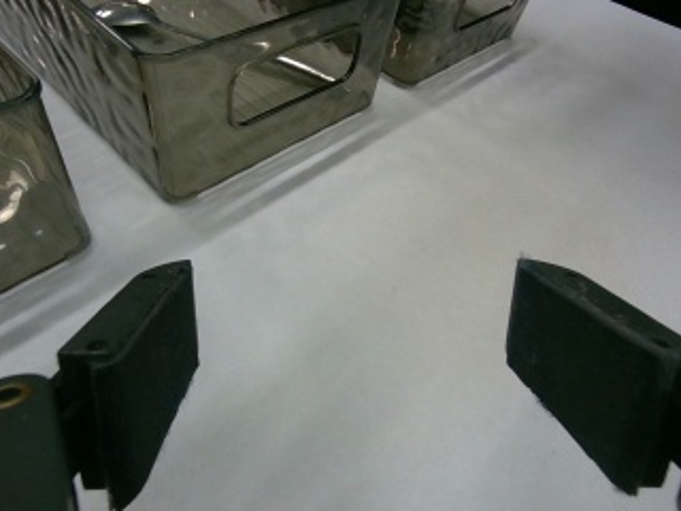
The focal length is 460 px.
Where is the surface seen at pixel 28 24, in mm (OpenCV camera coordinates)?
(-160, -118, 226)

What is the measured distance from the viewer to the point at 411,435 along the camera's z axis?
0.557ft

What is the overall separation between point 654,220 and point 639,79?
0.174 m

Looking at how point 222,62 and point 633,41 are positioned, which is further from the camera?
point 633,41

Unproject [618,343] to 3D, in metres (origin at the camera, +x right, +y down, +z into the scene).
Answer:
(0.043, 0.014, 0.074)

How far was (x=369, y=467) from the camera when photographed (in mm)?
161

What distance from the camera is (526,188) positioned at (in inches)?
10.62

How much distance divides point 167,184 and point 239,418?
0.364ft

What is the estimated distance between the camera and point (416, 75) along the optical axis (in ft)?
1.016

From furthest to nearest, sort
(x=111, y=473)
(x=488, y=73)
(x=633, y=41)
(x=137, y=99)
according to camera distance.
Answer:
(x=633, y=41), (x=488, y=73), (x=137, y=99), (x=111, y=473)

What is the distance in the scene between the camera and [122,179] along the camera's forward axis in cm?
22.3

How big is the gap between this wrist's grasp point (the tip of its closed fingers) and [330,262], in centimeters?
10.0

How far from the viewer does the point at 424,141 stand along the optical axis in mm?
282

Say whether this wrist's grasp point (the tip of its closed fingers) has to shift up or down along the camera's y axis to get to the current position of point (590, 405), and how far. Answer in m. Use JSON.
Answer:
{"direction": "down", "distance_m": 0.018}

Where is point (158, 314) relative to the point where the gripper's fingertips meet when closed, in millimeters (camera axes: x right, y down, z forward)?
(-34, 2, -38)

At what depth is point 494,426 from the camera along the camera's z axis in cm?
17.7

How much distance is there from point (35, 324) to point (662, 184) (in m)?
0.347

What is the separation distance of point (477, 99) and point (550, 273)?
26.2 cm

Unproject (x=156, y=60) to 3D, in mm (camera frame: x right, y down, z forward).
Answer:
(-66, -69, 160)

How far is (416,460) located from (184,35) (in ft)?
0.975

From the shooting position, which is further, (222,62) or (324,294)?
(324,294)

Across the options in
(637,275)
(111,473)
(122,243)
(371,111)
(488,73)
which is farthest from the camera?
(488,73)

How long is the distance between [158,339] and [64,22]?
7.32 inches

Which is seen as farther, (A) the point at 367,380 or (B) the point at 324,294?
(B) the point at 324,294

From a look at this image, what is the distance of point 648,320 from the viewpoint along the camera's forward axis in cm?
7.6

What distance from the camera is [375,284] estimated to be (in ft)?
0.688

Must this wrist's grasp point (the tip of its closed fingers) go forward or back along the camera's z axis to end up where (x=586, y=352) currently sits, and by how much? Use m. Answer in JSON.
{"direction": "back", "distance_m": 0.033}
